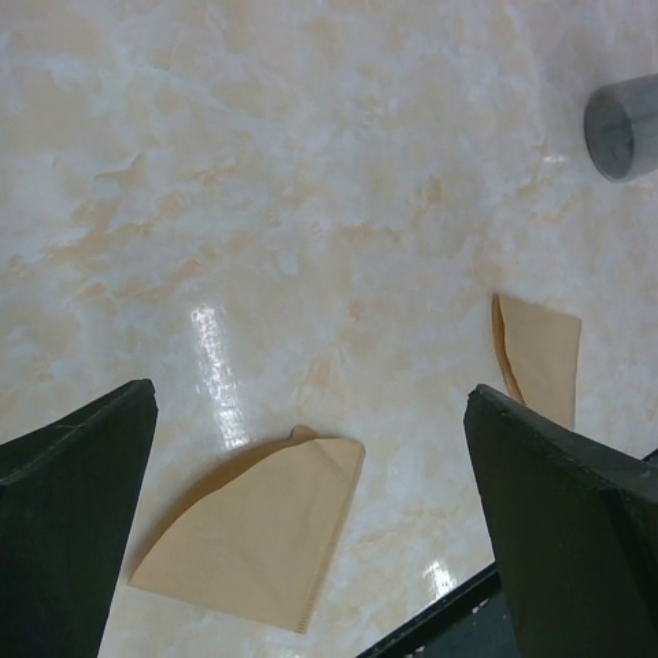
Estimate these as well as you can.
[request] Align with the brown paper coffee filter @ [246, 544]: left or right?
[reply] left
[request] How deep is the brown paper coffee filter @ [246, 544] relative to the fingertips, in the gripper's pointing direction in centimetres? Digits only.
[reply] 1.4
